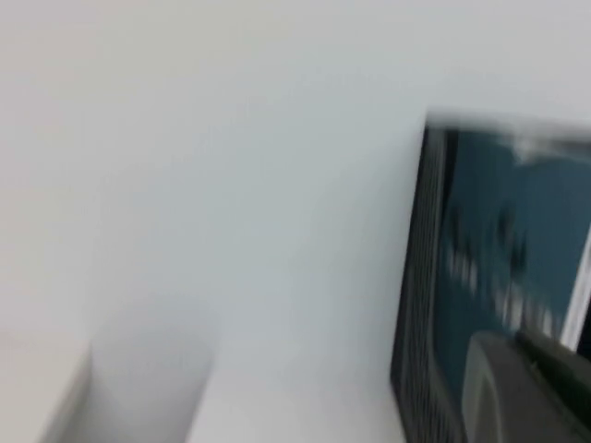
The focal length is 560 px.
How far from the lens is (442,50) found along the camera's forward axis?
19.63 inches

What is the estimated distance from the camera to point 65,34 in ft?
1.549

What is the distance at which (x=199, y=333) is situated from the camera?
567 millimetres

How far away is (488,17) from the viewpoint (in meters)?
0.497

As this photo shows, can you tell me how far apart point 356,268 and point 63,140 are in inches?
11.71

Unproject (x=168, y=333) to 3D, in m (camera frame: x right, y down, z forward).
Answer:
(-0.124, 0.100, 0.564)

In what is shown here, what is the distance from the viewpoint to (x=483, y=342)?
0.105 metres

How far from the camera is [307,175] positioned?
0.522m

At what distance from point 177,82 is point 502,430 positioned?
1.503 ft

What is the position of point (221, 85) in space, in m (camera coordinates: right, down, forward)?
(-0.062, -0.130, 0.491)

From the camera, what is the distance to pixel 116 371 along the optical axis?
57.1 centimetres

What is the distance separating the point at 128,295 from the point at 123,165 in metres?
0.129

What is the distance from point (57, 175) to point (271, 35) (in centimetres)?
22.6

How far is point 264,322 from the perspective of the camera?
22.40 inches

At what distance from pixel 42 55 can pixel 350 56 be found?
0.262 m

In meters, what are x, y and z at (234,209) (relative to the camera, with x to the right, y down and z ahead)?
(-0.055, -0.023, 0.527)

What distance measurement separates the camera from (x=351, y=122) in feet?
1.670

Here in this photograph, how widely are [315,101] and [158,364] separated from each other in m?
0.305
